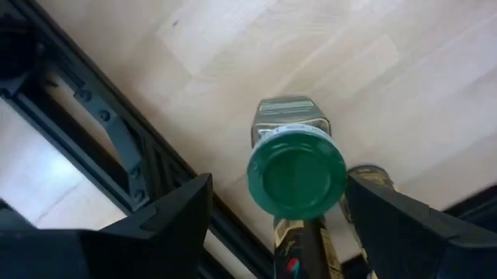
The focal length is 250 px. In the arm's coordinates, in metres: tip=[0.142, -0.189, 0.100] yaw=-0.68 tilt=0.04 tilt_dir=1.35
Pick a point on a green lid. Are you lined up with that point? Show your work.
Green lid: at (296, 170)
Where the gripper would land: (273, 183)
Error right in the image ≈ 0.010 m
Error up in the image ≈ 0.007 m
Image right, in the arm's axes = (cos(yaw), sin(yaw)) = (cos(-0.68), sin(-0.68)) = (0.778, -0.629)
Image up, in the arm's axes = (-sin(yaw), cos(yaw)) = (0.629, 0.778)
Move = error right * image right + error up * image up = 0.010 * (0.778, -0.629) + 0.007 * (0.629, 0.778) = (0.012, -0.001) m
New position = tip + move = (0.142, -0.189) + (0.012, -0.001) = (0.154, -0.190) m
Length of the move = sqrt(0.012^2 + (-0.001)^2) = 0.012 m
Lined up (within 0.02 m)? 0.012 < 0.02, so yes
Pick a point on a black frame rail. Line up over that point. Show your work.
Black frame rail: at (135, 181)
Where the gripper would land: (273, 183)
Error right in the image ≈ -0.097 m
Error up in the image ≈ -0.032 m
Image right, in the arm's axes = (cos(yaw), sin(yaw)) = (cos(-0.68), sin(-0.68)) = (0.778, -0.629)
Image up, in the arm's axes = (-sin(yaw), cos(yaw)) = (0.629, 0.778)
Move = error right * image right + error up * image up = -0.097 * (0.778, -0.629) + (-0.032) * (0.629, 0.778) = (-0.096, 0.036) m
New position = tip + move = (0.142, -0.189) + (-0.096, 0.036) = (0.046, -0.153) m
Length of the move = sqrt((-0.096)^2 + 0.036^2) = 0.103 m
Lined up before moving (within 0.02 m)? 0.103 >= 0.02, so no
